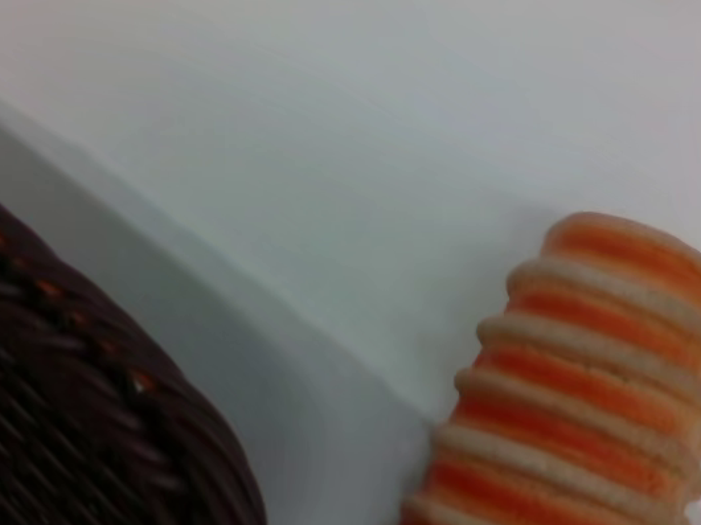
Depth estimate for the surface at <676, 300>, please. Measure in cm. Roughly is fine.
Answer: ~20 centimeters.
Work out how much farther the surface at <171, 73> lies from the camera than the surface at <114, 409> does. Measure in cm. Roughly is fine.
Answer: ~17 centimeters.
Looking at this photo, what's the depth of the surface at <278, 523>? Measure in cm. Roughly is fine.
Answer: ~23 centimeters.
